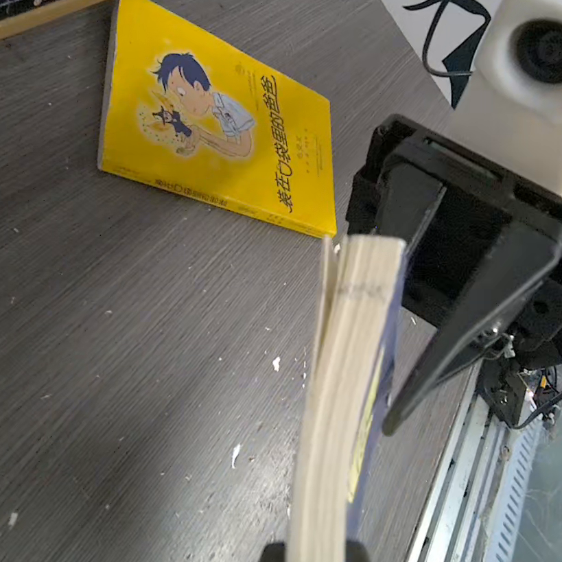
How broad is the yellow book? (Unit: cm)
20.6
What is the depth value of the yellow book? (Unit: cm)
38.1
